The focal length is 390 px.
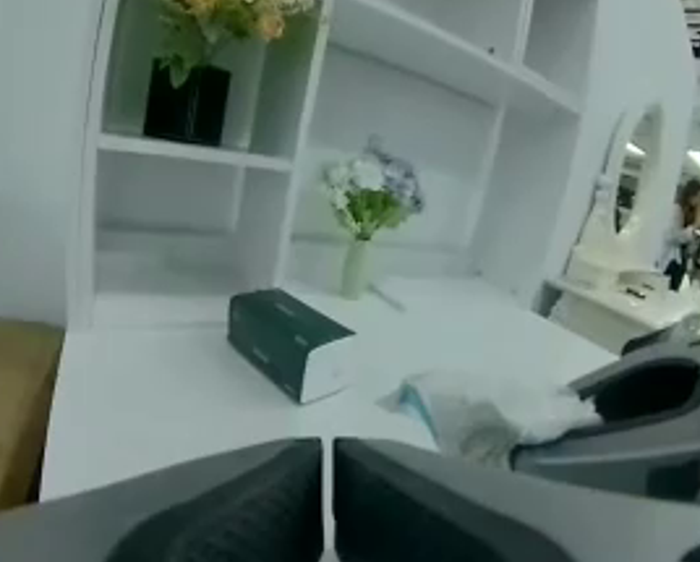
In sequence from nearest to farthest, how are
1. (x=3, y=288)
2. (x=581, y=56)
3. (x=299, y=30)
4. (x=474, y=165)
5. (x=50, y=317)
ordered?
(x=299, y=30) < (x=3, y=288) < (x=50, y=317) < (x=581, y=56) < (x=474, y=165)

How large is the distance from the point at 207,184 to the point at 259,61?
9.89 inches

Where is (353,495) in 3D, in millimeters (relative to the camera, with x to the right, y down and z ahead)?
(2, 57, 100)

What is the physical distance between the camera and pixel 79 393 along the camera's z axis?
14.14 inches

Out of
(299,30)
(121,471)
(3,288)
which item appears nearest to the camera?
(121,471)

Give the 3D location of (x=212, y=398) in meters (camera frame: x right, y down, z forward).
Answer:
(-0.150, 0.133, 0.417)

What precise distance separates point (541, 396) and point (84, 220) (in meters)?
0.501

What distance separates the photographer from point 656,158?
62.73 inches

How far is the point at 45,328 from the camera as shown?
22.45 inches

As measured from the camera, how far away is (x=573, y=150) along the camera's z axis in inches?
34.01

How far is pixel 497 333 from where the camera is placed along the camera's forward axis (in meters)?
0.780

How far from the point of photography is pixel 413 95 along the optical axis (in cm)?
86.5

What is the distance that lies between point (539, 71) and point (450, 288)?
23.91 inches

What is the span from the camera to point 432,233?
1057mm

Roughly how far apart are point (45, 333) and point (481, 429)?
27.02 inches

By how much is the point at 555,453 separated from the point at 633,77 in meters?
1.849

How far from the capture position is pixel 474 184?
107.0cm

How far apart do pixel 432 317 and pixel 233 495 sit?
74.7 centimetres

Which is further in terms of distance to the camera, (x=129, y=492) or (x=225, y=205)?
(x=225, y=205)

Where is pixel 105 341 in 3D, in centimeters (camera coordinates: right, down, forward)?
(-31.5, 8.4, 45.7)

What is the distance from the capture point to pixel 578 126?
844 millimetres

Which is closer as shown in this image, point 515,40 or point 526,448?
point 526,448

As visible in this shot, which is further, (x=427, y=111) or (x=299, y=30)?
(x=427, y=111)
